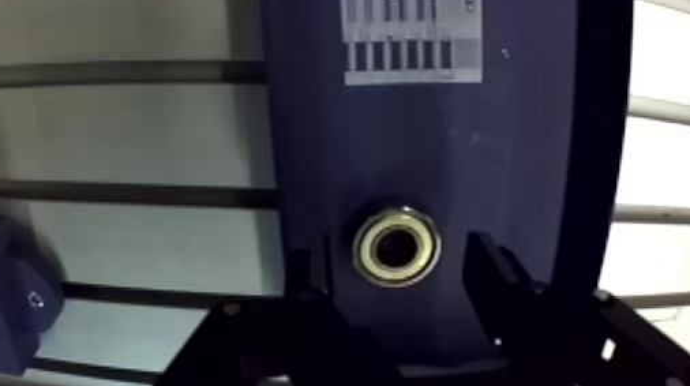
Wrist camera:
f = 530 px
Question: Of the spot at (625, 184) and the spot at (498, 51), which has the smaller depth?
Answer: spot at (498, 51)

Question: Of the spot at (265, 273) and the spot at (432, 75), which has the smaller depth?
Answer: spot at (432, 75)

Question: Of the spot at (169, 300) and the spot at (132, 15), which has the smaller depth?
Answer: spot at (132, 15)

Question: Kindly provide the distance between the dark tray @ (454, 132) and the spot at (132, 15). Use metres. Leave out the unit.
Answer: 0.127

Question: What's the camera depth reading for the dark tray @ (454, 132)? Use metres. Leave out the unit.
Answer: 0.192

